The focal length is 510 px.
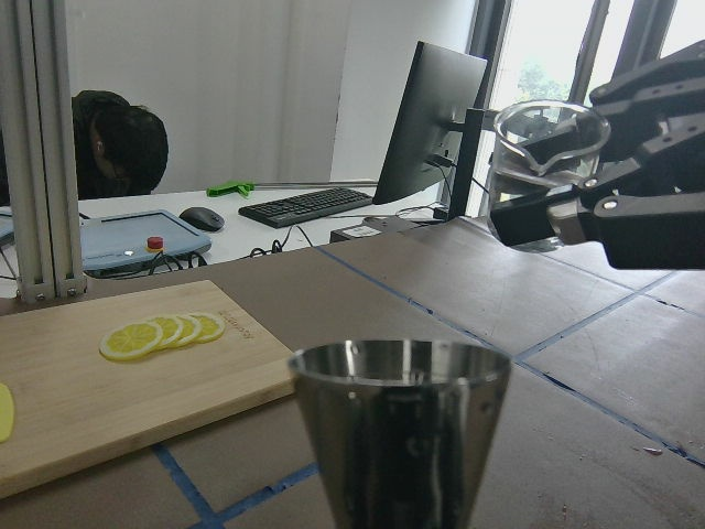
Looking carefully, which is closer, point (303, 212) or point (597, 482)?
point (597, 482)

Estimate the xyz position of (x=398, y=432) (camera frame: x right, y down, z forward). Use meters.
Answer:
(0.008, 0.030, 0.094)

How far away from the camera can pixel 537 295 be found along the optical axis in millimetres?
805

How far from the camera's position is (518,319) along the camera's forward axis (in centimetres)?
72.0

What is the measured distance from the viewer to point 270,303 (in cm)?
66.6

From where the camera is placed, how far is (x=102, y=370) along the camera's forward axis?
46.3cm

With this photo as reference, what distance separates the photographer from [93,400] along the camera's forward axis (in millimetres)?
427

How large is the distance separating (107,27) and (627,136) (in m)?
2.559

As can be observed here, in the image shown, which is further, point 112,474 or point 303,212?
point 303,212

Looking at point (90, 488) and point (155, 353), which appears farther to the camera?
point (155, 353)

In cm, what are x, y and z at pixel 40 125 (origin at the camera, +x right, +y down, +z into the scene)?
(-31.9, -14.5, 52.0)

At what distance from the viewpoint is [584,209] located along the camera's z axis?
0.203m

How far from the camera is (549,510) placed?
40.3cm

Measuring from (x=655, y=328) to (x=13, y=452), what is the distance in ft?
2.585

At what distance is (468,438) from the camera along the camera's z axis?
97 millimetres

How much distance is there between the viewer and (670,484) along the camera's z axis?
1.473 ft

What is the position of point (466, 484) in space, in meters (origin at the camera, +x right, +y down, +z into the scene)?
(0.022, 0.043, 0.100)

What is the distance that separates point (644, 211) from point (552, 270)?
78.0 centimetres

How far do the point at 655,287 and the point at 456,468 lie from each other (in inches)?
38.13

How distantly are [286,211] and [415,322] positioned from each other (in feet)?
2.411

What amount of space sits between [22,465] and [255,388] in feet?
0.605

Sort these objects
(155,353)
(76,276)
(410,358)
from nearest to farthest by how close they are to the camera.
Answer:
(410,358), (155,353), (76,276)

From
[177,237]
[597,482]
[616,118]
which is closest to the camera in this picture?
[616,118]
